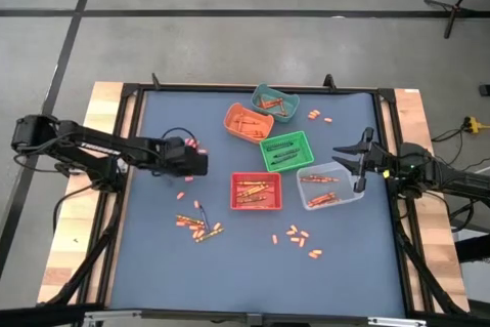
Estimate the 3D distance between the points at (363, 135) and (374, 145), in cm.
12.2
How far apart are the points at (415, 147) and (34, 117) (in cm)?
89.5
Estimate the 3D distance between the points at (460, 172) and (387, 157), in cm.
19.4
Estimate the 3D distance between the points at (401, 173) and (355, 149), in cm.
13.4
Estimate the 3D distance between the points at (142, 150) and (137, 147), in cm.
1.4
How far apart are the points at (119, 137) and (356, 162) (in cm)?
61.5
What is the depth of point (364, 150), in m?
0.905
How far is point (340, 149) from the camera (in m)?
0.920
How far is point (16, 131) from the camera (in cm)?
69.0
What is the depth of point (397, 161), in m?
0.844
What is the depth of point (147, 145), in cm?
82.2
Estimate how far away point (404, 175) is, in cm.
87.3
